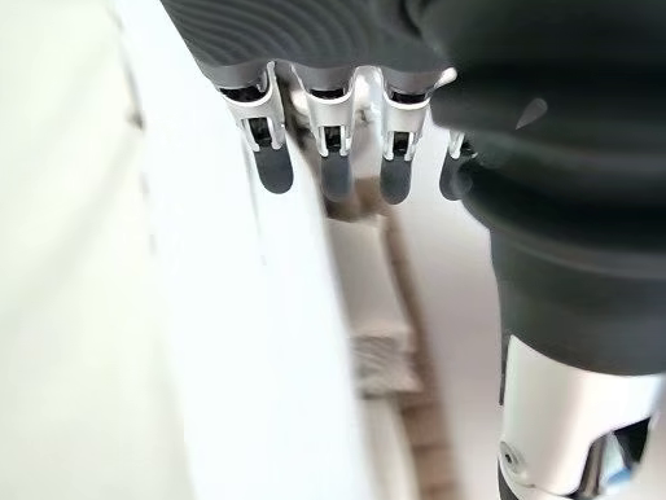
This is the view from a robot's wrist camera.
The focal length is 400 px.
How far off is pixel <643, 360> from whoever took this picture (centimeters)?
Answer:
9.3 cm
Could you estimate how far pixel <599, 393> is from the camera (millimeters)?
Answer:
108 mm
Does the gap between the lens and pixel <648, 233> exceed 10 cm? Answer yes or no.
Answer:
No
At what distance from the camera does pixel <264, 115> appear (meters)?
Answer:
0.155 m
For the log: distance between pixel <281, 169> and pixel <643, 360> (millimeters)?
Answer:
153 mm
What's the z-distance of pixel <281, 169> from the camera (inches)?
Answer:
7.5 in
